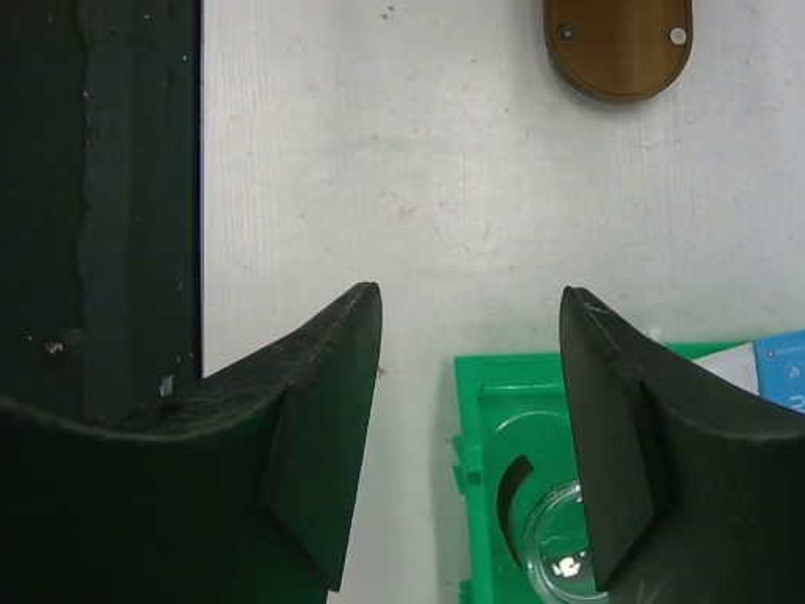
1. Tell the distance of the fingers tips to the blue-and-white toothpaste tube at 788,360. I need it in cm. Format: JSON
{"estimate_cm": 29.5}
